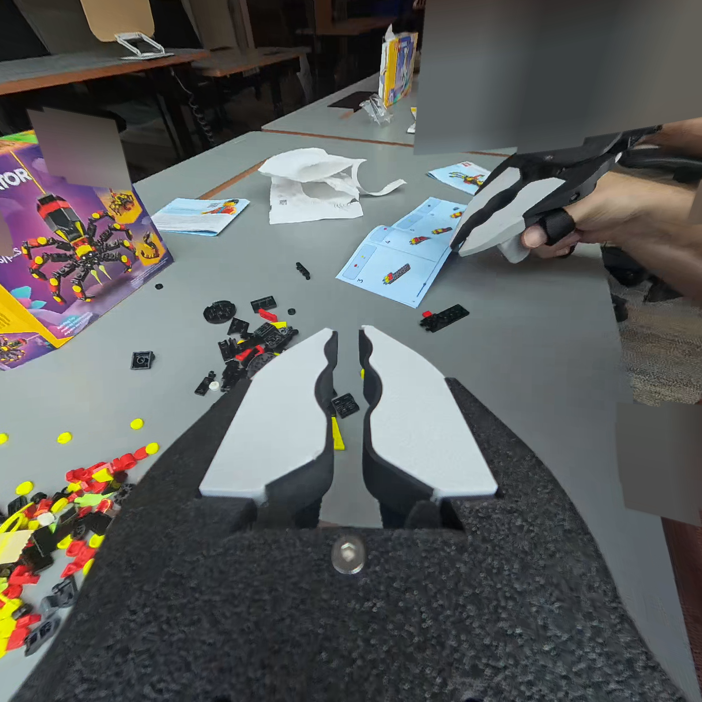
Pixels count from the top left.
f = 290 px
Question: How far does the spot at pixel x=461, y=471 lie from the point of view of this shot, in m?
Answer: about 0.067 m

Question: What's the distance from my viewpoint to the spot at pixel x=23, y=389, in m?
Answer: about 0.250 m

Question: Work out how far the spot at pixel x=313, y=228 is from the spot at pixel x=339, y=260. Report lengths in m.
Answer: about 0.091 m

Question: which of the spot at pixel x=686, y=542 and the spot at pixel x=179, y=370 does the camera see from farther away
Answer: the spot at pixel x=179, y=370

